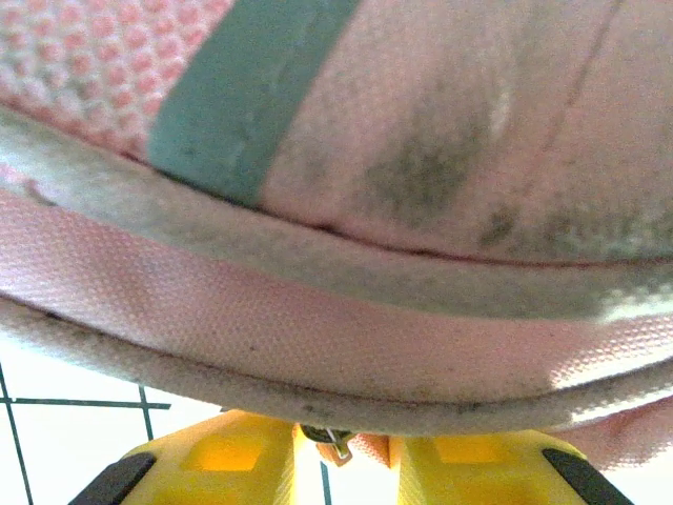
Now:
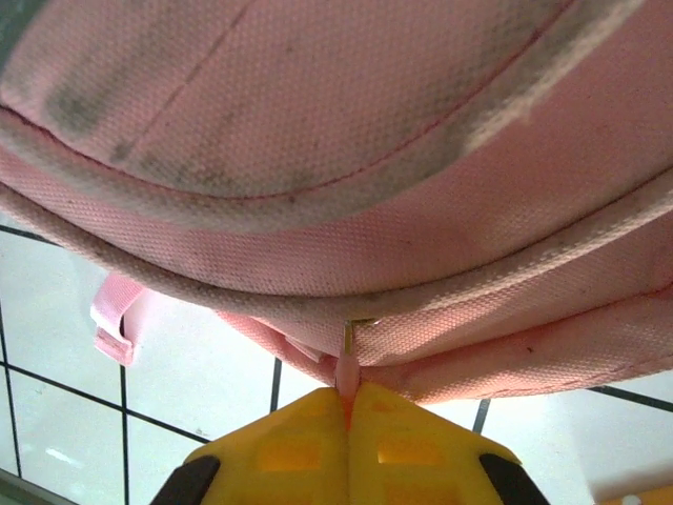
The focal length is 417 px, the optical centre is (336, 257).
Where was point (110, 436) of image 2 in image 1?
out of view
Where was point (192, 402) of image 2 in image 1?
out of view
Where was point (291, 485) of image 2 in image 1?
on the gripper
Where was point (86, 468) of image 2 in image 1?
out of view
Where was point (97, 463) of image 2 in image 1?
out of view
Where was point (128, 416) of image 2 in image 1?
out of view
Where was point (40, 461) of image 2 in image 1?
out of view
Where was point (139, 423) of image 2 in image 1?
out of view
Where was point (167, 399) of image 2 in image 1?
out of view
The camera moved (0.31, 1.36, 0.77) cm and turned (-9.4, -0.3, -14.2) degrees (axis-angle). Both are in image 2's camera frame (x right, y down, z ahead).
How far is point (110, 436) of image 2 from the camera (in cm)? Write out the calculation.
In image 1: out of view, so can't triangulate
Depth by eye ~ 26.9 cm
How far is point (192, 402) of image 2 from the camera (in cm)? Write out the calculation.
In image 1: out of view, so can't triangulate
Depth by eye ~ 23.8 cm
